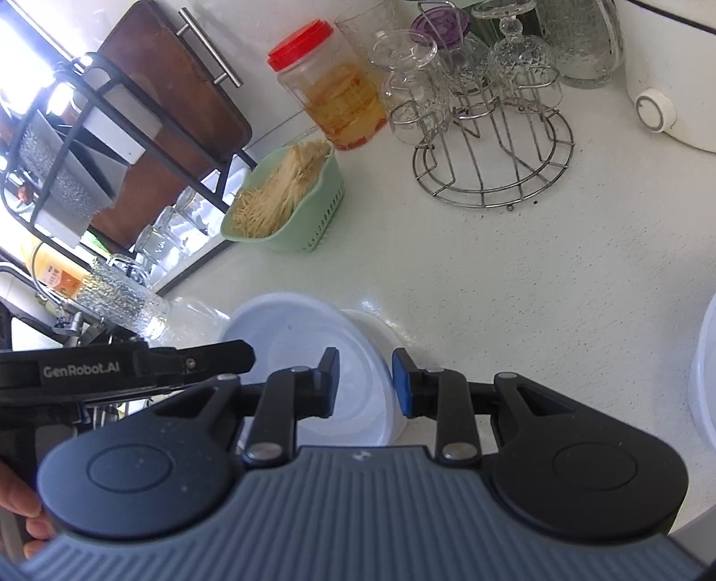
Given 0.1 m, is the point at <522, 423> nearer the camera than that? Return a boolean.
true
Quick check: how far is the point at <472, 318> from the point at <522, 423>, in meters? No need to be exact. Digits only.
0.18
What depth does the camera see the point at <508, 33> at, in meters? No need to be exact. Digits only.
0.21
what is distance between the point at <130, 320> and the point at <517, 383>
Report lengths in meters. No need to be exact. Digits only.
0.53
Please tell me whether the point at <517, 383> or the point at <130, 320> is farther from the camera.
point at <130, 320>
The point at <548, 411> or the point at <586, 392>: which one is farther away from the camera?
point at <586, 392>
